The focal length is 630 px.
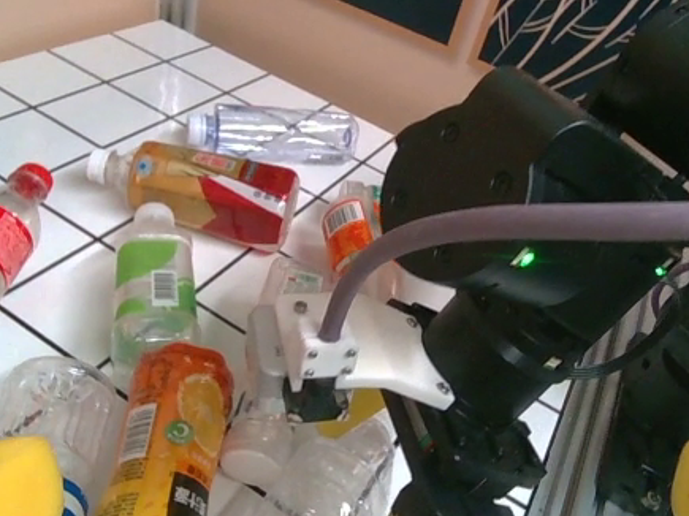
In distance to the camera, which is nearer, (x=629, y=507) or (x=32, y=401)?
(x=32, y=401)

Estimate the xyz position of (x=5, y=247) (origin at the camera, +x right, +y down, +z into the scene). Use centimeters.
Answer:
(-23.6, -0.7, 43.9)

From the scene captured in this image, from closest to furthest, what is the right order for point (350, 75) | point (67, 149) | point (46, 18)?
1. point (67, 149)
2. point (46, 18)
3. point (350, 75)

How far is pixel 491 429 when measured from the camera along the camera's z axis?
0.257 meters

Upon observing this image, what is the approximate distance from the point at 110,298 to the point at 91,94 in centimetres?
32.2

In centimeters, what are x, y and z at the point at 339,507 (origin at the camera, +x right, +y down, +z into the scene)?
(-0.3, 15.9, 40.3)

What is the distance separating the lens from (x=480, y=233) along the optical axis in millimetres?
151

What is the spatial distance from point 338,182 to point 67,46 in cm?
39.2

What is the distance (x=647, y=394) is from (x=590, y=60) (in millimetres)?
401

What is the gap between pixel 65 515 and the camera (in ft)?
1.033

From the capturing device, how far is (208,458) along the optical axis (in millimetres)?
358

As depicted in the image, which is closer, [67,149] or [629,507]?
[629,507]

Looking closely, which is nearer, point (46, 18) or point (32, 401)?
point (32, 401)

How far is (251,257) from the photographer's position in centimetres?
56.2

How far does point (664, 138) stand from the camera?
0.719ft

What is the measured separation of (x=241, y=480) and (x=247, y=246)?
225mm

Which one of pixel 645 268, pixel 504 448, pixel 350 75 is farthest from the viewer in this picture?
pixel 350 75

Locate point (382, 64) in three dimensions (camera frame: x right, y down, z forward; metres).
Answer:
(0.051, -0.258, 0.826)

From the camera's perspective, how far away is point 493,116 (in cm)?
18.4

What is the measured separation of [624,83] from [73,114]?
594mm

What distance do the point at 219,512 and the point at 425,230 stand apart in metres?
0.287

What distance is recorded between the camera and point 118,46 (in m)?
0.805

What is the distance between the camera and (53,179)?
58.0 centimetres
